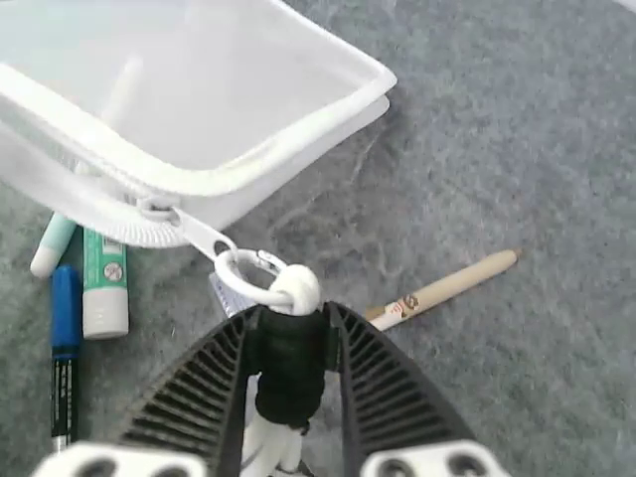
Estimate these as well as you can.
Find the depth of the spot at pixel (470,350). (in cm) about 23.9 cm
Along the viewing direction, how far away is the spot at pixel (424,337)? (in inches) about 9.4 in
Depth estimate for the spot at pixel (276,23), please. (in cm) about 29.3 cm
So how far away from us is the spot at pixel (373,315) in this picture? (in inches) about 9.4 in
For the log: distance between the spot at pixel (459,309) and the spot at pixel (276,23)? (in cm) about 21.3 cm
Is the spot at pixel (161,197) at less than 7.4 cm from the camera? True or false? false
